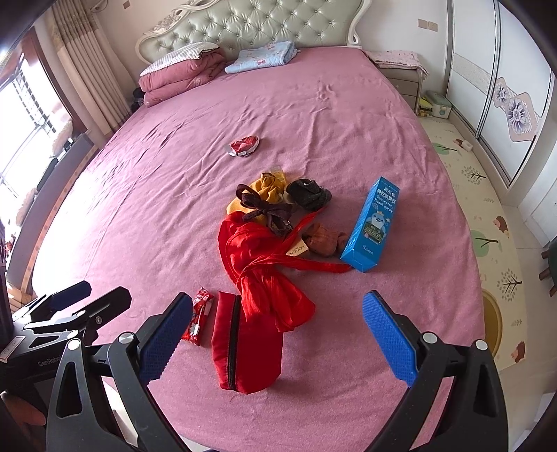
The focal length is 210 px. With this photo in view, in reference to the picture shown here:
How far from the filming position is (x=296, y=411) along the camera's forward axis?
0.227 m

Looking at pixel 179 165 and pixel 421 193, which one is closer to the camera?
pixel 421 193

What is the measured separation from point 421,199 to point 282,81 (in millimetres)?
892

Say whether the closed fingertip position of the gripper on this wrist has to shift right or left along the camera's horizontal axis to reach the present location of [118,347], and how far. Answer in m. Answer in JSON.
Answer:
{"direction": "left", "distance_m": 0.066}

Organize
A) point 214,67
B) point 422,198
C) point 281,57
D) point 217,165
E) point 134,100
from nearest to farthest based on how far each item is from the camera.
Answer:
point 422,198 → point 217,165 → point 281,57 → point 214,67 → point 134,100

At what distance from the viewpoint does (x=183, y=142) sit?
27.88 inches

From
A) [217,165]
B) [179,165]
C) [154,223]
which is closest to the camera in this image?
[154,223]

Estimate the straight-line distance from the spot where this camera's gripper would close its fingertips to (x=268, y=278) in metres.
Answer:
0.188

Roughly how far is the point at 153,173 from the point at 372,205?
696mm

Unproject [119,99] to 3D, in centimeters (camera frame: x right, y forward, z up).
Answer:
(-166.8, 144.8, 142.3)

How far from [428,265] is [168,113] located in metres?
1.422

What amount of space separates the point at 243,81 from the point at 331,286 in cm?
121.8

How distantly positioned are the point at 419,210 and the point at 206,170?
1.797 feet

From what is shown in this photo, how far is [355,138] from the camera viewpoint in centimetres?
50.6

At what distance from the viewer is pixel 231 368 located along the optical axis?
236mm

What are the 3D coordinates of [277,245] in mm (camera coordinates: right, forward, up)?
(0, 346, -19)

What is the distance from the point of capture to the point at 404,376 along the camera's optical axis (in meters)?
0.061

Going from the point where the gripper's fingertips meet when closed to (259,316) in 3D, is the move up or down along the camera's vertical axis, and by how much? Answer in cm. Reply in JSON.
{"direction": "down", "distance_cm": 6.6}

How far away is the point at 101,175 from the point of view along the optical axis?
832mm

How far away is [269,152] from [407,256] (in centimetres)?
42.2

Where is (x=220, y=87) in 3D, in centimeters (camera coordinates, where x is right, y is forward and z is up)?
(-33.9, 103.2, 87.9)

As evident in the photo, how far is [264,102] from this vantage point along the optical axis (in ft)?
2.428

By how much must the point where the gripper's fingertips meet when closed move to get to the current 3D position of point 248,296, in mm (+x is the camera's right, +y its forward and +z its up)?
(-38, 133, -42)

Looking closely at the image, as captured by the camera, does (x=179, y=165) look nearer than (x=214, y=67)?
Yes

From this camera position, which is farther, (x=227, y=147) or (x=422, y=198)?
(x=227, y=147)

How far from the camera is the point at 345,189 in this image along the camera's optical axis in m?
0.424

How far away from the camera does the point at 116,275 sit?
1.440ft
